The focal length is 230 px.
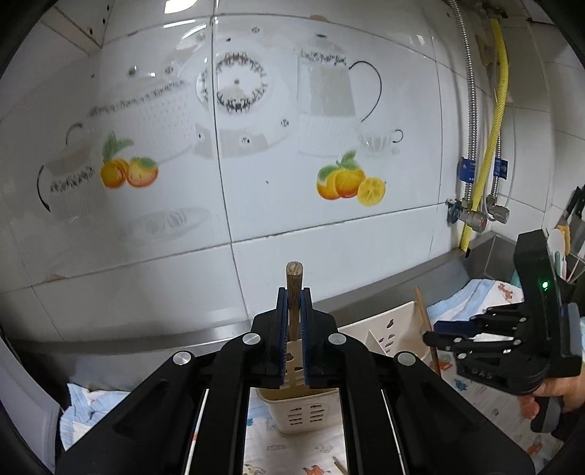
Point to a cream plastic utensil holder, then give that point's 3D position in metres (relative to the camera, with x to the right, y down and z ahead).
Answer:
(304, 409), at (0.008, 0.162, 0.165)

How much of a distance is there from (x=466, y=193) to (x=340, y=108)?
0.276m

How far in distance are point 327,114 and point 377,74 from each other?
0.096m

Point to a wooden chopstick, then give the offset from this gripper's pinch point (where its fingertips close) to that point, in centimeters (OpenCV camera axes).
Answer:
[293, 292], offset (0.0, -0.6, -1.8)

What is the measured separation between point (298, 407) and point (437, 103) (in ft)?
1.437

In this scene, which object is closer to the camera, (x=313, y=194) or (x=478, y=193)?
(x=313, y=194)

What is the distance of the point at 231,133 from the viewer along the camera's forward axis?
0.192 m

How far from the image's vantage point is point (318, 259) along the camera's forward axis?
28.0cm

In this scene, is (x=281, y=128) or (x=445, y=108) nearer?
(x=281, y=128)

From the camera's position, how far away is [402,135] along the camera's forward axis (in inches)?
10.06

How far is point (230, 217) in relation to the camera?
0.730 feet

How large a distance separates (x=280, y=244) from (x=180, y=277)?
120mm

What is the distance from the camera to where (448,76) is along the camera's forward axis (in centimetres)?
24.4

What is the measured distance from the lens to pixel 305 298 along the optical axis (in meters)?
0.109

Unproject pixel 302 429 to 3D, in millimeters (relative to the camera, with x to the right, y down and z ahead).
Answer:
(9, 240, 202)

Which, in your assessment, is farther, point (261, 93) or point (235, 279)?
point (235, 279)

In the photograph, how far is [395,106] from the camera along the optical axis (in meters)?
0.236

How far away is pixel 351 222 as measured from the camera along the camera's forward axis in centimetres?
27.7

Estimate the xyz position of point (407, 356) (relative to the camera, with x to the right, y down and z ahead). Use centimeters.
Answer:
(3.8, 4.0, 6.1)
